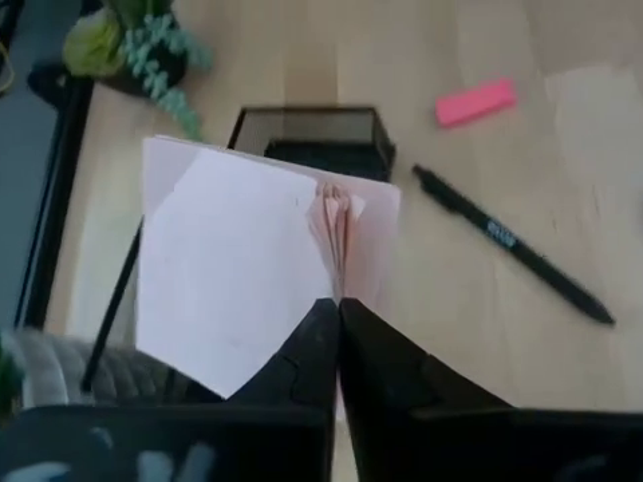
[request] Compute the depth of the pink eraser at [476, 102] in camera coordinates. [centimetres] No need to be exact.
[reply] 30
[request] From the camera, how far is the black organizer at [312, 134] in centimetres? No need to be exact.
[reply] 31
[request] Given pixel [40, 50] and pixel [434, 201], return the one farther from the camera.
[reply] pixel [40, 50]
[request] Camera distance of pixel [206, 119] in centimetres? No need to be exact.
[reply] 39
[request] What's the depth to pixel [438, 117] in centimetres? No need to be exact.
[reply] 31
[request] Say which is nearer to the lens: pixel [68, 130] or pixel [320, 64].
[reply] pixel [320, 64]
[request] What's the depth of pixel [520, 190] in this frame in centimetres? No need to be exact.
[reply] 27
